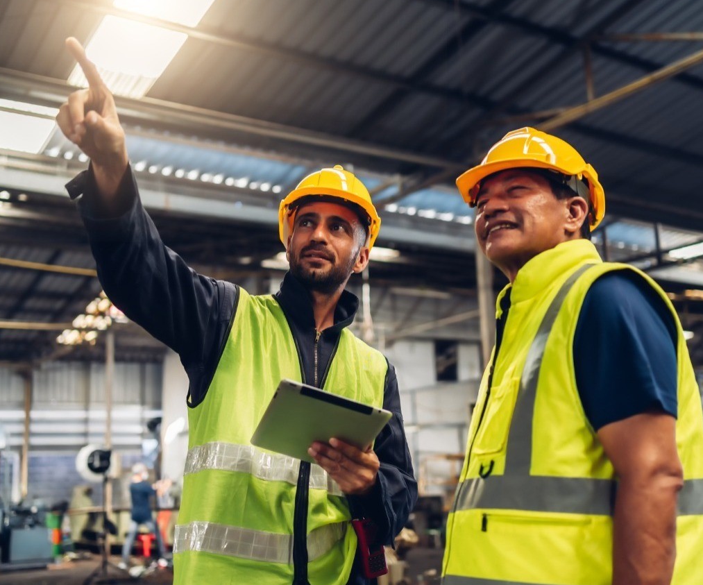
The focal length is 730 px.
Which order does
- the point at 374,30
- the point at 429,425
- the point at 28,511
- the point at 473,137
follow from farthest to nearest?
1. the point at 429,425
2. the point at 28,511
3. the point at 473,137
4. the point at 374,30

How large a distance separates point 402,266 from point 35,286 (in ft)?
30.4

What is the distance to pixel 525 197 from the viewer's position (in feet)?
6.98

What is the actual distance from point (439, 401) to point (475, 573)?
19124mm

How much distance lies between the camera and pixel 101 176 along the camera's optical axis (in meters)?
1.94

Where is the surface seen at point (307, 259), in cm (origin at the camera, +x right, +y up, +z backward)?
(-16, 12, -267)

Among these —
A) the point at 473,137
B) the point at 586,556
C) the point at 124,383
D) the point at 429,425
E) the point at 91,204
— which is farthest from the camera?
the point at 124,383

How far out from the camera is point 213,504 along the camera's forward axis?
7.18ft

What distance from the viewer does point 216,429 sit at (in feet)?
7.40

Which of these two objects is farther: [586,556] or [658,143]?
[658,143]

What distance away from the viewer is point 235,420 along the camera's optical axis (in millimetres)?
2252

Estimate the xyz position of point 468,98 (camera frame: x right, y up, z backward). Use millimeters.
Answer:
(1480, 2458, -9309)

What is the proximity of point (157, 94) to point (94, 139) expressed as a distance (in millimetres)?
6718

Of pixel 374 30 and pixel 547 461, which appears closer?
pixel 547 461

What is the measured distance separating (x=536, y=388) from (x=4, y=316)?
20805 mm

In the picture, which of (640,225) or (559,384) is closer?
(559,384)

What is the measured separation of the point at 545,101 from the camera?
951 cm

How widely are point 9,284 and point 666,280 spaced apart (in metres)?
15.2

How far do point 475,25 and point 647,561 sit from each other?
7.38 meters

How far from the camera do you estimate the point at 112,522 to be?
58.0 feet

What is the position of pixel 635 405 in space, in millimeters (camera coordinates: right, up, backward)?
(594, -237, -1529)

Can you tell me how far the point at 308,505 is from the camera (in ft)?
7.40

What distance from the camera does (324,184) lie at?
2815 mm
